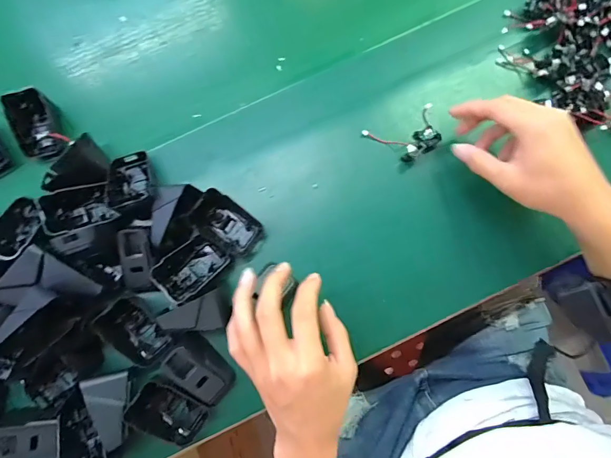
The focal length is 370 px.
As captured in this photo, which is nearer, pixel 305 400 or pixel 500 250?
pixel 305 400

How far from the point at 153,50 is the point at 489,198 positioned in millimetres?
416

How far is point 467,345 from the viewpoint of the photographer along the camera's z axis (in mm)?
478

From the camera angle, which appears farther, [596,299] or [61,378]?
[61,378]

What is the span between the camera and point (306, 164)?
1.335 feet

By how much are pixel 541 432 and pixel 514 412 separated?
4.0 centimetres

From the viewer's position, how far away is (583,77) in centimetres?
38.6

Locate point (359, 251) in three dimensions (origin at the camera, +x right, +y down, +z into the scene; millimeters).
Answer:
(62, 26, 419)

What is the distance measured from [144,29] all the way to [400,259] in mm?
408

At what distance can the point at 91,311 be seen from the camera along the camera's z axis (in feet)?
1.138

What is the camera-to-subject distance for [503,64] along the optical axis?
41.0 cm

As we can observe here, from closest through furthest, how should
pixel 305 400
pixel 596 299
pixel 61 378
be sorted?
pixel 305 400 < pixel 596 299 < pixel 61 378

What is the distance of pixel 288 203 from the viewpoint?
0.407m

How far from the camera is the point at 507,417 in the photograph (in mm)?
406

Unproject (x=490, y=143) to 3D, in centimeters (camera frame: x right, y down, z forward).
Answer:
(18.2, -8.4, 36.2)

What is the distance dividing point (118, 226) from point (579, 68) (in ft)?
1.684

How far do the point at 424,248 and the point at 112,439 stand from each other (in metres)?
0.354

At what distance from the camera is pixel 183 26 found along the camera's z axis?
0.438 meters

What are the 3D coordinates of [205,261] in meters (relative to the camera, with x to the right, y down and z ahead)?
(-0.105, 0.034, 0.384)

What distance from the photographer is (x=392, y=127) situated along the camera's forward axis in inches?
15.75

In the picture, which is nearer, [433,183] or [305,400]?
[305,400]

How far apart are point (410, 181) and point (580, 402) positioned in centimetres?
34.3

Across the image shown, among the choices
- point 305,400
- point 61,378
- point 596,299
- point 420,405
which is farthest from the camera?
point 420,405
